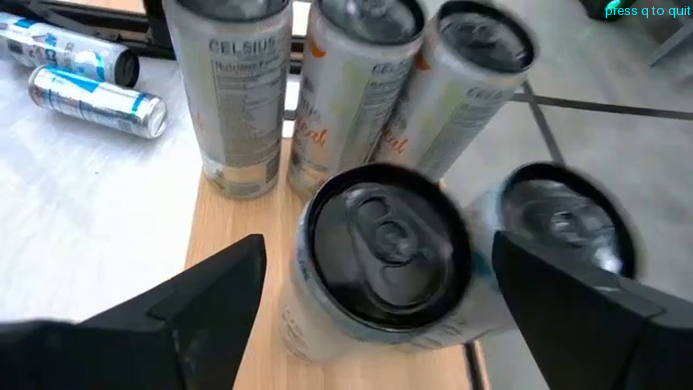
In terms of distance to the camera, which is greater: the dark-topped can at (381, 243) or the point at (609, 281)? The dark-topped can at (381, 243) sits farther back.
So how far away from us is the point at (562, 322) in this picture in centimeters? It's roughly 7.7 centimeters from the lens.
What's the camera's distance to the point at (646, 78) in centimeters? 234.6 centimeters from the camera.
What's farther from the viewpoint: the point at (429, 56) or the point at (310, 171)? The more distant is the point at (310, 171).
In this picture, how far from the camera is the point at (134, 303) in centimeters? It's 6.3 centimeters away.
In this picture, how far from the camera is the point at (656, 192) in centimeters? About 180.0 centimeters.
